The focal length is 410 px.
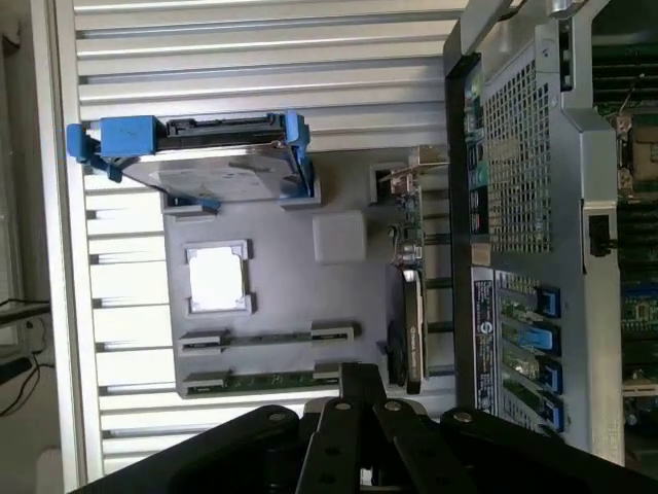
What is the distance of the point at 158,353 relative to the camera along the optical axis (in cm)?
36.3

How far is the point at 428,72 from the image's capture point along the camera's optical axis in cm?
36.1

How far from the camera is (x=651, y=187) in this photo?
0.339 metres

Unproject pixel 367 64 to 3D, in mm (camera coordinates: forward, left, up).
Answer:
(361, -35, 168)

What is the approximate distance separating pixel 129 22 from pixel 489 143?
33.2cm

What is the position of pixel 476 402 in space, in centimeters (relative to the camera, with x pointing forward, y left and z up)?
(34.6, -12.7, -13.0)

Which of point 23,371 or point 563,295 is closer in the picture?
point 563,295

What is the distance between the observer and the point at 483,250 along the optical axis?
0.316 metres

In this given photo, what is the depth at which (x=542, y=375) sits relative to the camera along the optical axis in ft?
0.746

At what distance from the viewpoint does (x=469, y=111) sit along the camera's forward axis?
33.0cm

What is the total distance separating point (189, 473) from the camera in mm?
78

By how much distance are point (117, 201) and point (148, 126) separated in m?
0.192

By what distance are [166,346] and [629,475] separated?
0.354 m

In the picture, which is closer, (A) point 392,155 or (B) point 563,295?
(B) point 563,295

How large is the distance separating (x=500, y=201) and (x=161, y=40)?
322 mm

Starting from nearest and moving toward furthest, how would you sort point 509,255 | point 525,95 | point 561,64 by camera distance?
1. point 561,64
2. point 525,95
3. point 509,255

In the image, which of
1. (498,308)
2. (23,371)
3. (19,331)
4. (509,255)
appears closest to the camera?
(509,255)

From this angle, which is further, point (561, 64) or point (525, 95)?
point (525, 95)

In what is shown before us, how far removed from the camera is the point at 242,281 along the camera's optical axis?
343 mm

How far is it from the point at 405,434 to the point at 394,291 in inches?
8.46

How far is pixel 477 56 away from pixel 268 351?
0.292 meters

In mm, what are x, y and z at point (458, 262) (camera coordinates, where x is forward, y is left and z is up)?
(346, -111, -10)

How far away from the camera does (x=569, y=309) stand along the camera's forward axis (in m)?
0.203
